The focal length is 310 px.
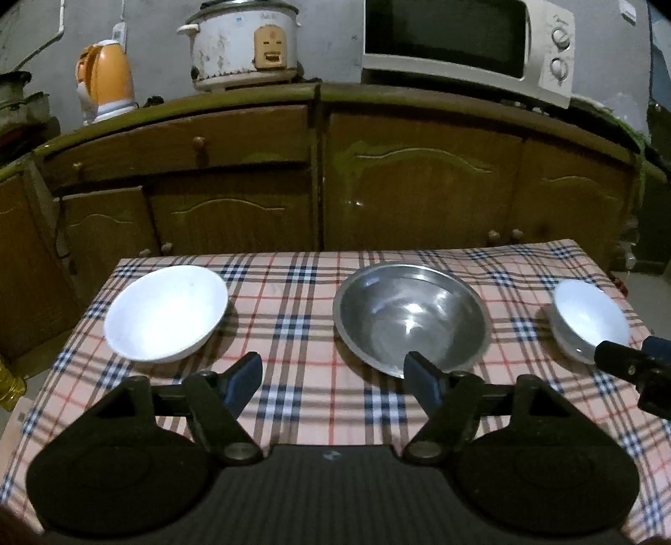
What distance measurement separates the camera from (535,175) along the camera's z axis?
0.505 meters

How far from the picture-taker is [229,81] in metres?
0.564

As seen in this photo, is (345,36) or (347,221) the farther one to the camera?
(345,36)

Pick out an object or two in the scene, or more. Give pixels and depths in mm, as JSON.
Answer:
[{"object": "steel bowl", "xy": [410, 318], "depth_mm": 366}, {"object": "white bowl", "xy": [166, 312], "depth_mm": 351}]

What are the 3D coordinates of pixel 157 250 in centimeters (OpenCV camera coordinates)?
(-42.6, -8.4, 66.8)

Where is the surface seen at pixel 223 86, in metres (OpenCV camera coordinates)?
(-0.253, -0.454, 0.578)

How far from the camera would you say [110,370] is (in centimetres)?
29.5

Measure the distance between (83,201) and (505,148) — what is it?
0.969 metres

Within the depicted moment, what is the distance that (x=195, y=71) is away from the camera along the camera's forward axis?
22.17 inches

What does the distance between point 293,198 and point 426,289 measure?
33.8 cm

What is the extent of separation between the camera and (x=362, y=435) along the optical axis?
262 mm

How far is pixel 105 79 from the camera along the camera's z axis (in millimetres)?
502

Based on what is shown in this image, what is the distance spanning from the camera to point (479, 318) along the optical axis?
31.8cm

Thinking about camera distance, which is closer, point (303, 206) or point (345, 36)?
point (303, 206)

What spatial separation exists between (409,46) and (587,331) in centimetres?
57.1

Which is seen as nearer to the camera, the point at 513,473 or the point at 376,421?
the point at 513,473

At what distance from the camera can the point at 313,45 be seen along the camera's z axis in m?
0.767

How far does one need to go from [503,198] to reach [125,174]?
2.615 ft
